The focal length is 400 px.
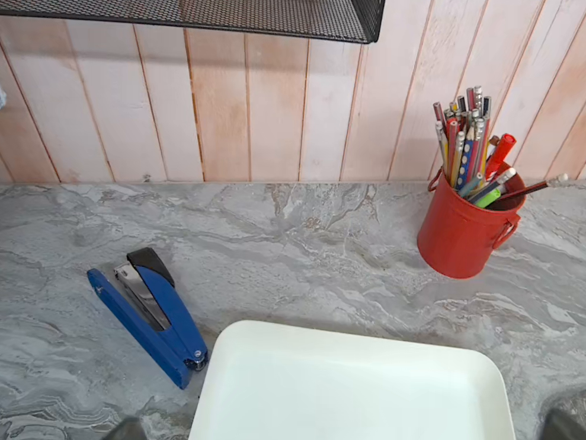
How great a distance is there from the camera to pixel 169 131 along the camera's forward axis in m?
0.532

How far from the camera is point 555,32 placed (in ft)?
1.500

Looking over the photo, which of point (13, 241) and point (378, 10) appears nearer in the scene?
point (378, 10)

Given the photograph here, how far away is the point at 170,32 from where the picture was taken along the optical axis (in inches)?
17.84

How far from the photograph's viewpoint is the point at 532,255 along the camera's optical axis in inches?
19.30

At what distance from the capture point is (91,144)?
54.0cm

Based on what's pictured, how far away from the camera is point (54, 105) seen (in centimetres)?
50.5

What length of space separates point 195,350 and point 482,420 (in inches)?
10.68

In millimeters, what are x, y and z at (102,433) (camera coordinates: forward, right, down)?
(364, -155, 166)

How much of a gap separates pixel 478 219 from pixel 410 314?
0.123 meters

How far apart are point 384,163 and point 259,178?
7.34 inches

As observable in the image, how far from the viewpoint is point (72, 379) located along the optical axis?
392mm

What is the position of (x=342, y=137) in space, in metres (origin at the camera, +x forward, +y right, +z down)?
(0.548, 0.071, -0.108)

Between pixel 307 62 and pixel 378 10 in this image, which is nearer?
pixel 378 10

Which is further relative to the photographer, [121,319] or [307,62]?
[307,62]

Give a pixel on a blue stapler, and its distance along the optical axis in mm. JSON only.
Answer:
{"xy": [151, 312], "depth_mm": 410}

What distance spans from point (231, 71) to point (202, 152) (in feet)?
0.389

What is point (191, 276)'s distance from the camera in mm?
463
